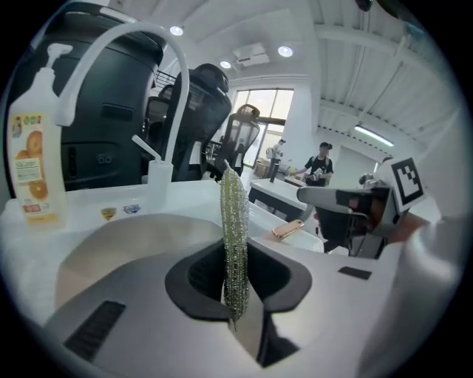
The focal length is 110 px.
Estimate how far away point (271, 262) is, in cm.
6.6
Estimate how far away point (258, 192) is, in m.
0.767
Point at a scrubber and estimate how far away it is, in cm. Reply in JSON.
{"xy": [233, 228], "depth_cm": 8.9}
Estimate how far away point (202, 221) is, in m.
0.255
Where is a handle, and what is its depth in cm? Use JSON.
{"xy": [287, 229], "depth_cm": 24.8}
